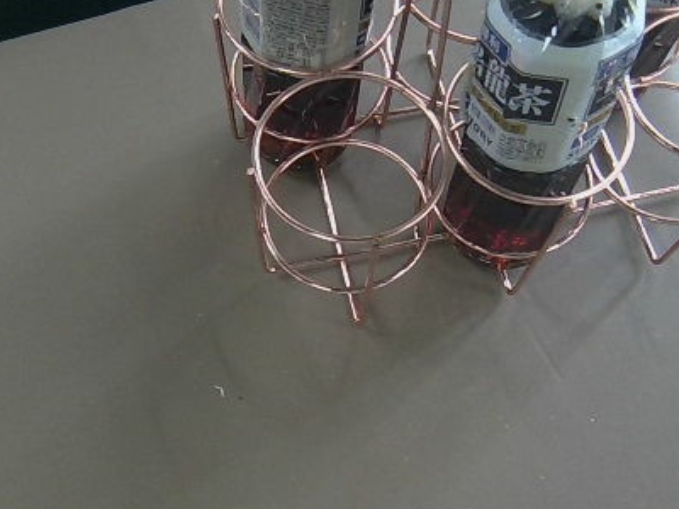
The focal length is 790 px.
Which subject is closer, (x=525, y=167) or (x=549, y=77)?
(x=549, y=77)

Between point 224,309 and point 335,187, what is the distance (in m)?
0.10

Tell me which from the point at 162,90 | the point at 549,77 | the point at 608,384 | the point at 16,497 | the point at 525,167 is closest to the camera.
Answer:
the point at 549,77

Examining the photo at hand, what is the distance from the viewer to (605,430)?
0.42 metres

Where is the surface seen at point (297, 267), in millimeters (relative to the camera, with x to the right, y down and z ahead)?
(-24, 7, 452)

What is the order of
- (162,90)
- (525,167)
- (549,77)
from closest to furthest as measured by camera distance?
1. (549,77)
2. (525,167)
3. (162,90)

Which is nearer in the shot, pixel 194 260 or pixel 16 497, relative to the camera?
pixel 16 497

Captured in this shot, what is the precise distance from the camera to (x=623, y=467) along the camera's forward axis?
0.41 metres

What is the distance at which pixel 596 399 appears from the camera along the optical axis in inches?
16.80

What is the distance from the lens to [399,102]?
0.50 m

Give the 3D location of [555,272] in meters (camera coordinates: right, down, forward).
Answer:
(0.125, 0.010, 0.456)

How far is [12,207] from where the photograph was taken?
46.2cm

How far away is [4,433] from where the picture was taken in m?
0.41

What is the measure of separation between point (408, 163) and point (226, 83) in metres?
0.12

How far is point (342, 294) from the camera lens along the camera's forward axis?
1.464 feet

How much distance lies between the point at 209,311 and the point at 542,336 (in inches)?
7.35

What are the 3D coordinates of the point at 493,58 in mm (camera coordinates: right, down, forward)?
(60, -77, 315)

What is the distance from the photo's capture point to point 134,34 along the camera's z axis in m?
0.51

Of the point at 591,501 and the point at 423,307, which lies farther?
the point at 423,307

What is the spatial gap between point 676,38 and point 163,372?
334 millimetres

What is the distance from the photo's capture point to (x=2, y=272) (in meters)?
0.45
